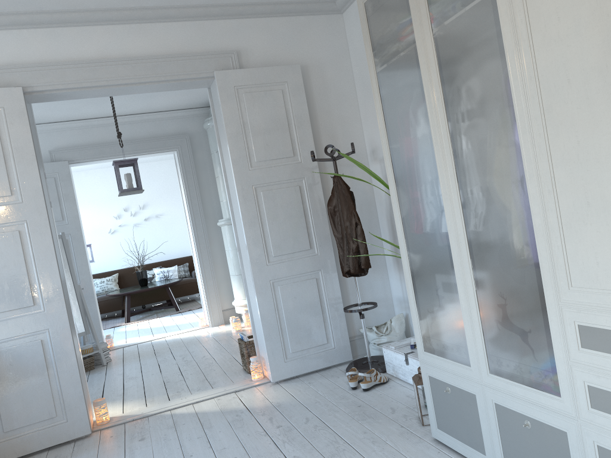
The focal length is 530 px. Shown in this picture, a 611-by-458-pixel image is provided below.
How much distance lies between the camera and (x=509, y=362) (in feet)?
12.6

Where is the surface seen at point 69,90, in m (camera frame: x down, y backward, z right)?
(-1.01, -3.60, -1.61)

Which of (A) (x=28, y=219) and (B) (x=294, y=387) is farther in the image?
(B) (x=294, y=387)

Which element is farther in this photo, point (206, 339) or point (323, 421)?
point (206, 339)

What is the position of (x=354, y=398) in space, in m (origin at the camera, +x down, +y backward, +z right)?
(1.01, -3.37, 0.31)

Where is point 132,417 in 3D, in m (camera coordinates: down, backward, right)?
(1.27, -3.74, -1.22)

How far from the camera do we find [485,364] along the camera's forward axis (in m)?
2.09

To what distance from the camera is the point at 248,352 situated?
4458 millimetres

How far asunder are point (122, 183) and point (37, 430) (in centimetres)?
236

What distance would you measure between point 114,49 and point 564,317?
11.0ft

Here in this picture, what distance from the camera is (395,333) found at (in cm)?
407

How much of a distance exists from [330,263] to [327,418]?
1322 mm

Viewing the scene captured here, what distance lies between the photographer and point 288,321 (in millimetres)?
3980

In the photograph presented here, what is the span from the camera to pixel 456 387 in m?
2.33

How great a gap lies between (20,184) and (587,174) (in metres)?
3.26

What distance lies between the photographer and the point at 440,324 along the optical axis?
4.67 m

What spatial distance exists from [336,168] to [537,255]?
5.10ft

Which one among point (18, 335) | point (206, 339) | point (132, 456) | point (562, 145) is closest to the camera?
point (562, 145)

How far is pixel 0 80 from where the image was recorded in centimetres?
343

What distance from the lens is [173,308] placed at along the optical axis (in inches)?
370

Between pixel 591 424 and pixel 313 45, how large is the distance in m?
3.41

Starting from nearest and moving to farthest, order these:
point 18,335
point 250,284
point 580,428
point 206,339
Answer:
point 580,428 < point 18,335 < point 250,284 < point 206,339

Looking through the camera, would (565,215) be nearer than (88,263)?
Yes
